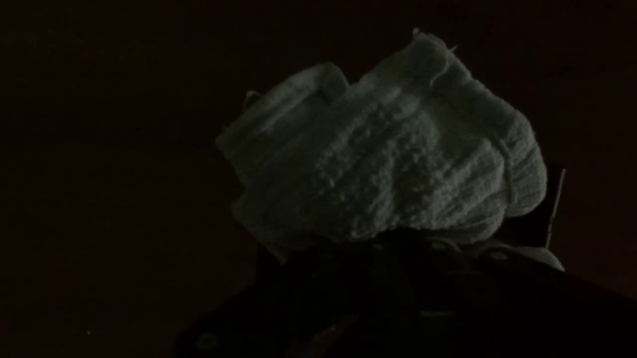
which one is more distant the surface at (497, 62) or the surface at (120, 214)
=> The surface at (120, 214)
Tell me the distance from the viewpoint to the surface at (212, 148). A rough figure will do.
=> 11 inches
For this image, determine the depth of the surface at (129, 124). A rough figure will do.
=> 11 inches
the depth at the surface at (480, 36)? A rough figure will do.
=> 10 inches
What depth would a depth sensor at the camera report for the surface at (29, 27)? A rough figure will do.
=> 11 inches
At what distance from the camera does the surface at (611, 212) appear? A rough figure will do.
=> 12 inches
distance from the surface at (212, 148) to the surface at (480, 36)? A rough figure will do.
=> 9 inches
